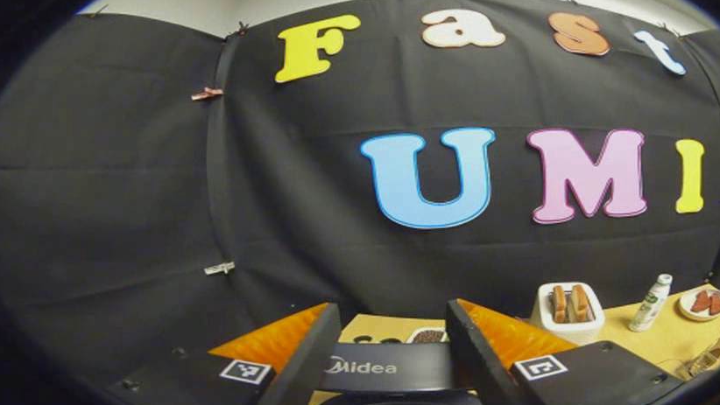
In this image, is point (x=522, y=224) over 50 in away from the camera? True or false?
False.
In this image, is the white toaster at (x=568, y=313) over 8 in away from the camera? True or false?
True.
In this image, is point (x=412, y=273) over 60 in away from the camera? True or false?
False.
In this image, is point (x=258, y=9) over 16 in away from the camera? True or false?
True.
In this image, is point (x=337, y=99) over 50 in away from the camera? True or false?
False.
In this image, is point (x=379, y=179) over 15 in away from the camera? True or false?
True.
